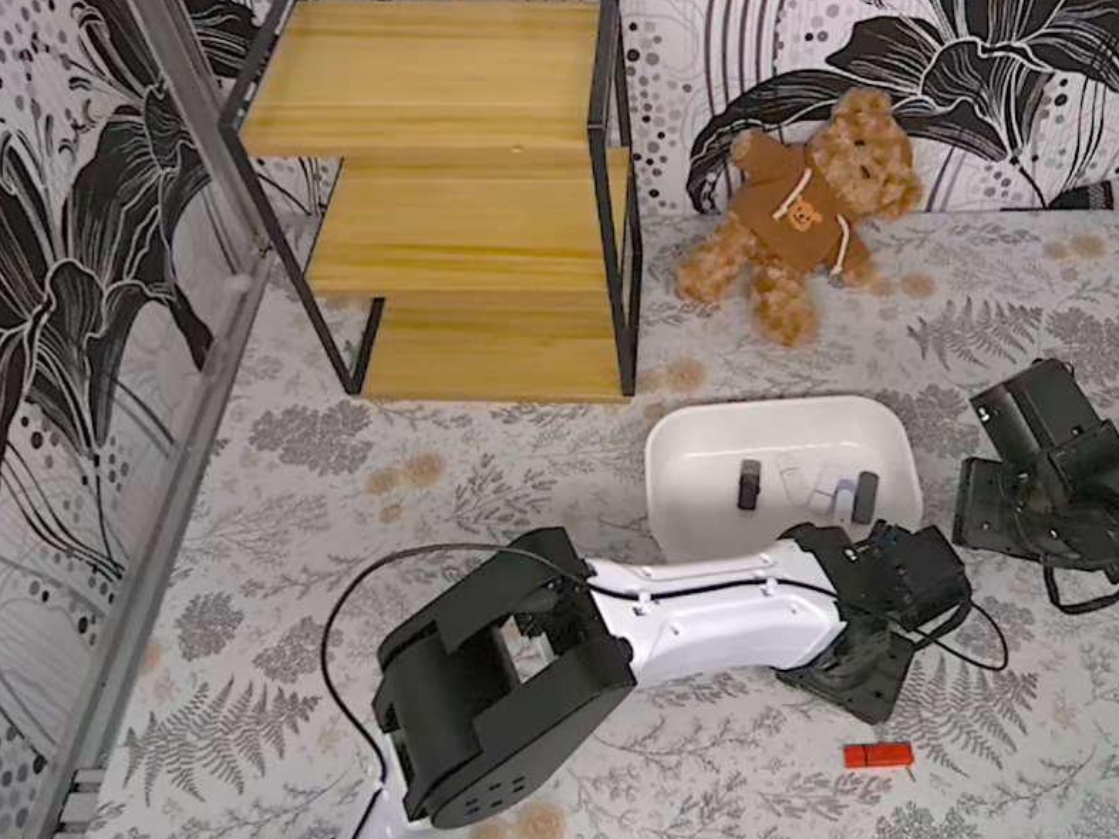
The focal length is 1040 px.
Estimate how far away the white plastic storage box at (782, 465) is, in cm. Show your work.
Edge pixels: (647, 481), (918, 449)
Real size ≈ 25.7 cm
Size in pixels = √((918 - 647)² + (481 - 449)²) = 273 px
Distance = focal length × real size / size in pixels = 1040 × 25.7 / 273 = 97.9 cm
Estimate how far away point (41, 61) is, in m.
0.870
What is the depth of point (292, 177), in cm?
122.8
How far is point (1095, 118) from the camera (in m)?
1.181
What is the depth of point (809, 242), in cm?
113.2
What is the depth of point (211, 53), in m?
1.078
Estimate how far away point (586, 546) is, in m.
0.967
